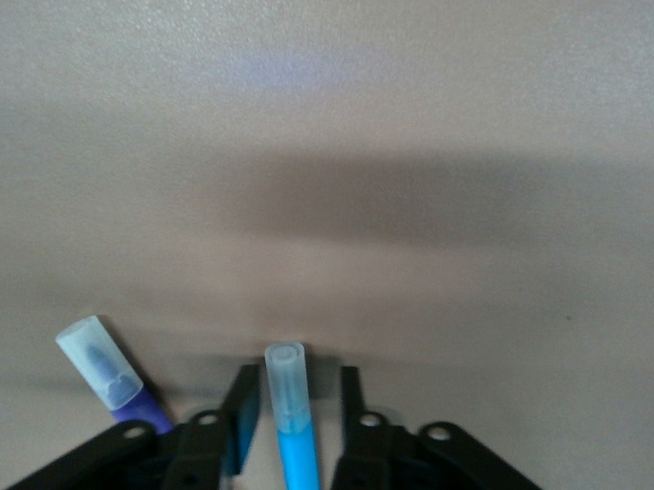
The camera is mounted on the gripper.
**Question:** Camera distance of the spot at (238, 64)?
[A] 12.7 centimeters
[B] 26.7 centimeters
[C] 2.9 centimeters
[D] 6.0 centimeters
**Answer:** [A]

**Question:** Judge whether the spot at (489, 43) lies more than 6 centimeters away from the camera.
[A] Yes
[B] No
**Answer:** [A]

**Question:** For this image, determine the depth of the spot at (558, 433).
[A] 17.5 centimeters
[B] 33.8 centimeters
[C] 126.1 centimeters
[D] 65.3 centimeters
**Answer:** [A]

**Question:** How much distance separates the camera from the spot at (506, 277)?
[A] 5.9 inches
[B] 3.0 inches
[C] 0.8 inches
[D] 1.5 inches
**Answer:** [A]

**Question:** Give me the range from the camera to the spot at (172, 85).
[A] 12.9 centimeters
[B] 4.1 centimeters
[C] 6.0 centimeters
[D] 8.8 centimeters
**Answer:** [A]

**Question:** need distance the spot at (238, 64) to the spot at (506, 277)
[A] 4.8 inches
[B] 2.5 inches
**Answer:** [A]

